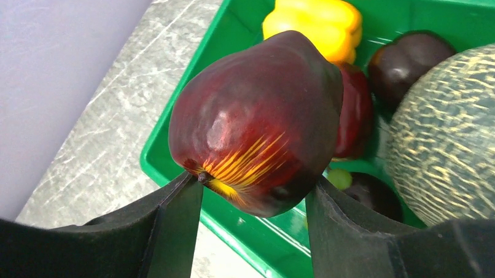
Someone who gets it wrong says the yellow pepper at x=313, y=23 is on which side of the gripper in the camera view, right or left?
Left.
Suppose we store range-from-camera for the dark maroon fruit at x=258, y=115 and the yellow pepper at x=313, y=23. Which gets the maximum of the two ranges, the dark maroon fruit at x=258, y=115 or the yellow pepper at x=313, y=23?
The yellow pepper.
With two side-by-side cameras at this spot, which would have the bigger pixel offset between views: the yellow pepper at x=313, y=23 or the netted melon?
The netted melon.
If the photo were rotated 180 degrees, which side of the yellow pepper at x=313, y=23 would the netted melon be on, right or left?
Left.
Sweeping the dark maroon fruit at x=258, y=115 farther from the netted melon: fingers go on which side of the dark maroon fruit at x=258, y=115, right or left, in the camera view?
Right.
